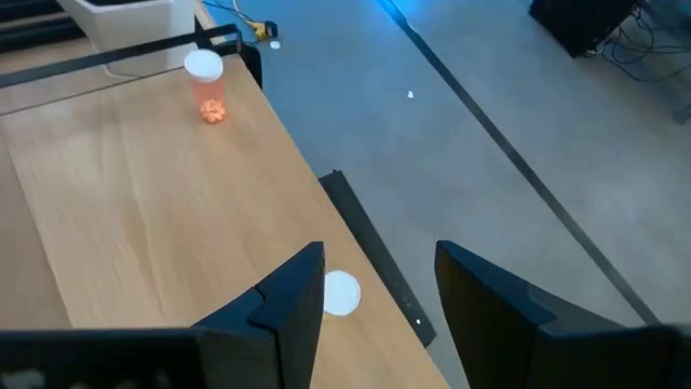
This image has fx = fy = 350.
How far from the camera would you say the point at [484, 23] is?
About 2.20 m.
What's the distance from my viewpoint to the point at [393, 47]?
About 1.91 m.
Could you estimate how far the point at [600, 126] is from the camera?
About 2.01 m.
By how much does the camera's distance to the point at [409, 88] exceed its distance to the point at [134, 106]?
About 1.51 m.
Depth to the point at [415, 241], please.
About 1.42 m.
Length of the straight line joining the point at [409, 88] and the point at [484, 23]?
About 0.86 m.
So how far is the point at [600, 126] from the point at [415, 241]?
About 1.45 m.
